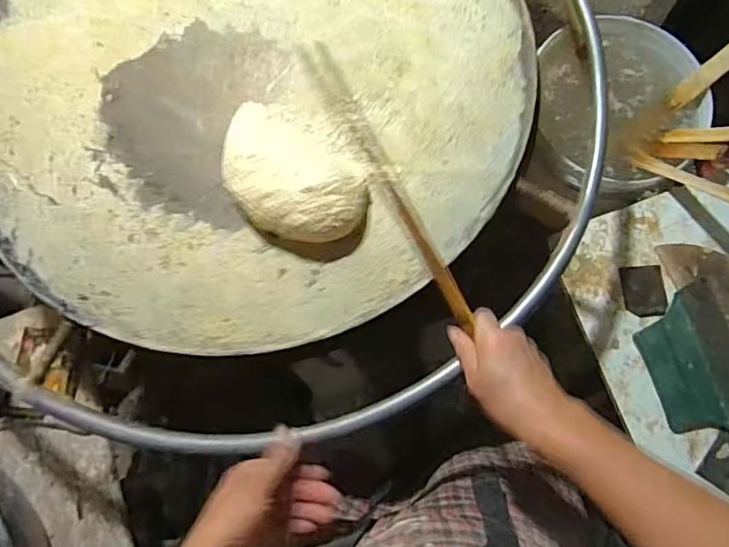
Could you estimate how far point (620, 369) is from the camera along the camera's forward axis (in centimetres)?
65.9

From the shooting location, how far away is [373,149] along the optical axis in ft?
1.78

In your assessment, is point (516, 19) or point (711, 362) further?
point (711, 362)

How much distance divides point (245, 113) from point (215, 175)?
72 mm

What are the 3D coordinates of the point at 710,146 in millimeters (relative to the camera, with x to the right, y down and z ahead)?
(495, -181, 674)

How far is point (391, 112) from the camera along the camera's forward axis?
56.5 cm

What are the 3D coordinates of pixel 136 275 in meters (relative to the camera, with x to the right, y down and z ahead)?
(-0.224, -0.002, 0.572)

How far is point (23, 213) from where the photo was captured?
0.60 metres

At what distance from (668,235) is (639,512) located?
1.530 ft

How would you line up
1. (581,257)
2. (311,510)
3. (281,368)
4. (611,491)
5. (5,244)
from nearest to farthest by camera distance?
(611,491) < (311,510) < (5,244) < (581,257) < (281,368)

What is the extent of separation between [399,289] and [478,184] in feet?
0.46

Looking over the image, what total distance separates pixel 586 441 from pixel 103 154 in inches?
21.83

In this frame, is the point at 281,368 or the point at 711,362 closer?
the point at 711,362

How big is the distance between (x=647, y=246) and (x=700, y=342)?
144 mm

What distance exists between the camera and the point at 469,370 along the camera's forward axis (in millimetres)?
470

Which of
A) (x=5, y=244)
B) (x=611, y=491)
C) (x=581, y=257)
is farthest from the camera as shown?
(x=581, y=257)

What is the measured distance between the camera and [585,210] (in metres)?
0.54

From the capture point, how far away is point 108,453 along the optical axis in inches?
29.93

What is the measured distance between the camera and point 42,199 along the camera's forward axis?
0.60 meters

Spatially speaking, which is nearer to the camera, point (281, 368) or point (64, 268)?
point (64, 268)

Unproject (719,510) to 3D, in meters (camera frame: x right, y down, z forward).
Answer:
(0.240, 0.159, 0.339)

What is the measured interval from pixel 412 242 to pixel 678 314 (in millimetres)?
398

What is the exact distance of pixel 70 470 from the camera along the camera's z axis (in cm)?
76.2
